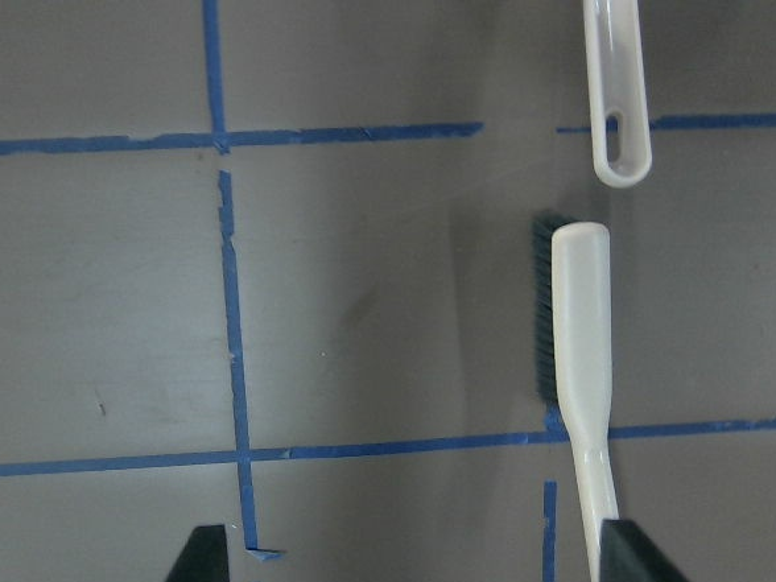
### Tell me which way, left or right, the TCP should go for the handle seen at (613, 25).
Right.

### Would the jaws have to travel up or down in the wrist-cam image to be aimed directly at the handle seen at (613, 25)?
Up, toward the handle seen at (613, 25).

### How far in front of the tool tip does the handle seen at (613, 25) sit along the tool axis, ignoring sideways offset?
That'd be 0.215 m.

